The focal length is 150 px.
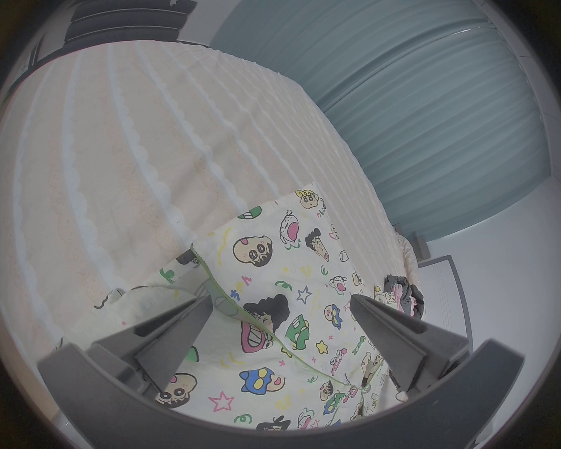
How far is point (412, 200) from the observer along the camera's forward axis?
1.14 metres

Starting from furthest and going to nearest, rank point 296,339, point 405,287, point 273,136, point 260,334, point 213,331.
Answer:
point 405,287 > point 273,136 > point 296,339 > point 260,334 > point 213,331

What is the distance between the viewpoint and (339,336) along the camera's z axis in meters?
0.21

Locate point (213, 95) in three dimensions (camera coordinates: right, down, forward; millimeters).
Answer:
(-133, -258, 230)

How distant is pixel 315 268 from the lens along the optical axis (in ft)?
0.77

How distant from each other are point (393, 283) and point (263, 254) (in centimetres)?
58.9

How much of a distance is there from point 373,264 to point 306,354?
41.2cm

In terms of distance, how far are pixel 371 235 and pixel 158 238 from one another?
2.133 ft

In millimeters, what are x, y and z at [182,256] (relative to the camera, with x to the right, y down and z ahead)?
(-91, 29, 125)

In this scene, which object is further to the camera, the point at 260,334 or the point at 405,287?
the point at 405,287

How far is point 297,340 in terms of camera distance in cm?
16.5

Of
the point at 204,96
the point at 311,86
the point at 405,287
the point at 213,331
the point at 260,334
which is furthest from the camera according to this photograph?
the point at 311,86

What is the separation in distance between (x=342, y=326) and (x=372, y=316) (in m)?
0.22

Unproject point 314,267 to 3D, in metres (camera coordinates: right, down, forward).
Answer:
(0.054, 0.067, 0.234)

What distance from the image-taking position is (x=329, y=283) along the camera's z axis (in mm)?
243

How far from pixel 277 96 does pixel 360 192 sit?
54.6 cm

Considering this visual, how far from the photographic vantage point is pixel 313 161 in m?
0.41

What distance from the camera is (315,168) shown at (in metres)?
0.39

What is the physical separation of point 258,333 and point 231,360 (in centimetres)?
3.9

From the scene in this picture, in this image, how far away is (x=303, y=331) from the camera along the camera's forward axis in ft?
0.58

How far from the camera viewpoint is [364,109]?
931 millimetres

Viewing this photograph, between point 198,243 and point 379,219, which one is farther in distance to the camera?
point 379,219

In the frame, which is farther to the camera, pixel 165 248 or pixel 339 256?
pixel 339 256
